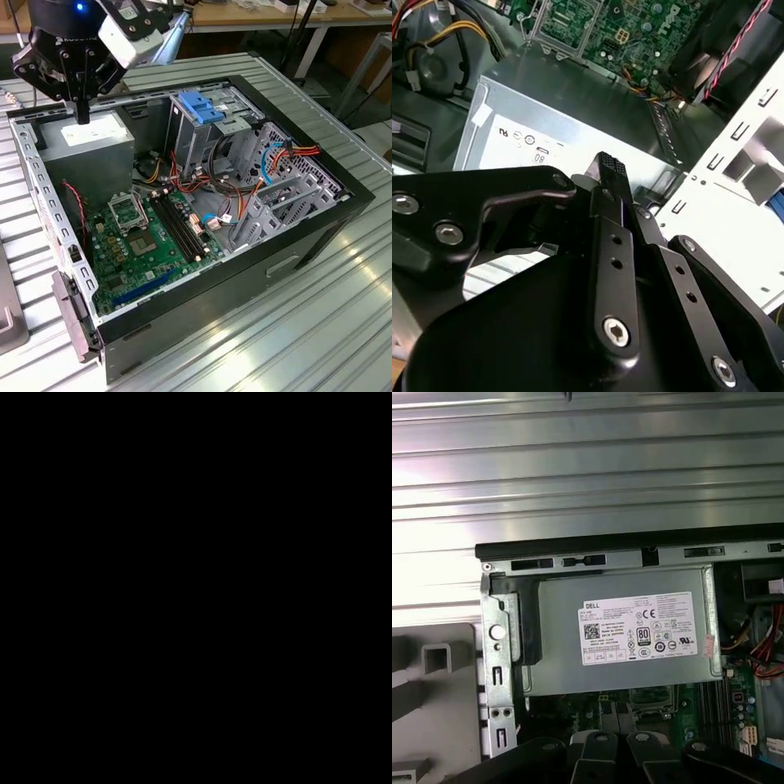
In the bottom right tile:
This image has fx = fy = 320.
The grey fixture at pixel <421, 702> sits 360 millimeters from the camera.
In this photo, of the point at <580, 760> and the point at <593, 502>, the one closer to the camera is the point at <580, 760>.
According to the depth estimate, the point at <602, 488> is 384 millimeters from the camera.
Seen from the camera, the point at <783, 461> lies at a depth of 387 millimeters.
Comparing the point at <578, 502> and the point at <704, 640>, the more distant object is the point at <578, 502>.
